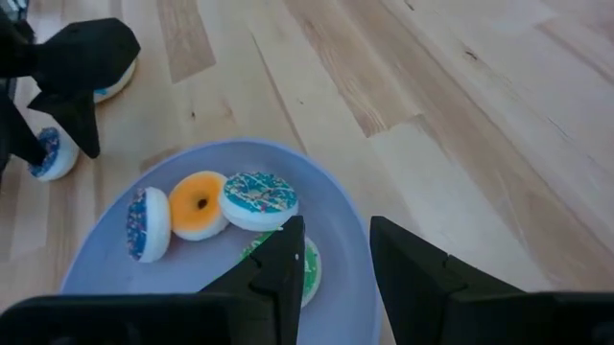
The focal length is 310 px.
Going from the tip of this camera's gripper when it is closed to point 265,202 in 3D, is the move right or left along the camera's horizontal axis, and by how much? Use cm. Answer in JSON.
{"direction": "left", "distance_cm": 3.5}

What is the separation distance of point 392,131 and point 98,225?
21.5cm

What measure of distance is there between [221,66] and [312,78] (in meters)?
0.094

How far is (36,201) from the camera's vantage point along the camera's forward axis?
270 mm

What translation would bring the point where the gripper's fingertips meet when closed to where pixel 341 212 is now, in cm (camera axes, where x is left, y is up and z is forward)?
(-0.9, -0.4, 7.7)

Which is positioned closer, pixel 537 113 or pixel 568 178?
pixel 568 178

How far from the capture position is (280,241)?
84 mm

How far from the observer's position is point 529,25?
23.7 cm

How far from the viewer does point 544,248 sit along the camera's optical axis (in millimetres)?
170

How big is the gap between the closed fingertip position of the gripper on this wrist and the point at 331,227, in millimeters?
83

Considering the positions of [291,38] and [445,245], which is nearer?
[445,245]

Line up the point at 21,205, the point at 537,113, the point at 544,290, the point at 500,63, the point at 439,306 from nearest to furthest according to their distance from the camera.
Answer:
the point at 439,306 < the point at 544,290 < the point at 537,113 < the point at 500,63 < the point at 21,205

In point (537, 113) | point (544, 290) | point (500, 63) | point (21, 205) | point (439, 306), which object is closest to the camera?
point (439, 306)

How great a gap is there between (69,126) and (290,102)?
17.4 centimetres

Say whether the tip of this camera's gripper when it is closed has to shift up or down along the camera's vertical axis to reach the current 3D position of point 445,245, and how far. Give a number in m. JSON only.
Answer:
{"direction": "down", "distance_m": 0.023}

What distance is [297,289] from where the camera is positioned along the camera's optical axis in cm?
8.6

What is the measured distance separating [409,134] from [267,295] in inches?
7.38

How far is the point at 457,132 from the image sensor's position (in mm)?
212

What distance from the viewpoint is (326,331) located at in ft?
0.547

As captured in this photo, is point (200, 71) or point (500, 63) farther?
point (200, 71)

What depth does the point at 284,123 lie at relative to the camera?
248 millimetres

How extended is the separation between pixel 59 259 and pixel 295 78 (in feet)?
0.772

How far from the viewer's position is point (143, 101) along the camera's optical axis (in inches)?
11.72

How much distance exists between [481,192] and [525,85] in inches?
3.50

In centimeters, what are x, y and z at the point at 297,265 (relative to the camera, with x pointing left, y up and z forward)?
(0.3, -2.4, 8.4)

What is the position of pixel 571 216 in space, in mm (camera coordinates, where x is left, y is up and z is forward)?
(-149, -23, 174)

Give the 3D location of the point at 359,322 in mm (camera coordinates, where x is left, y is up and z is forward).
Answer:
(-26, -75, 157)
